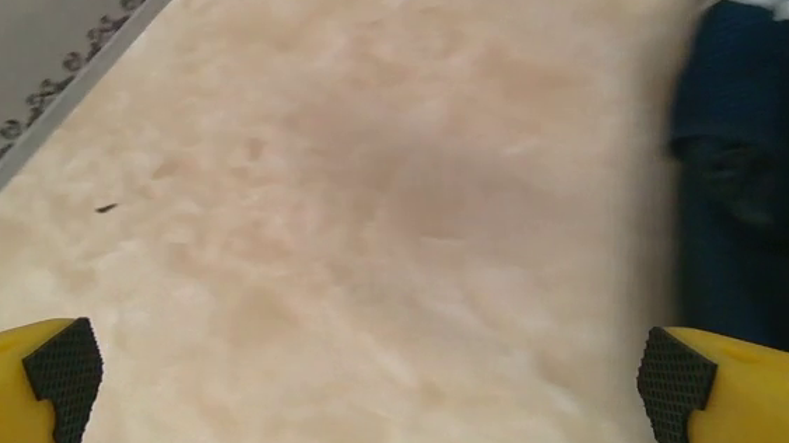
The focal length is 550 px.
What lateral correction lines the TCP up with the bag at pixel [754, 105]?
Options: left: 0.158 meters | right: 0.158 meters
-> right: 0.158 meters
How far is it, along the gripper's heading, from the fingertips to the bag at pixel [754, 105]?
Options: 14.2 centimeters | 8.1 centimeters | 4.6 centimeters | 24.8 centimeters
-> 14.2 centimeters
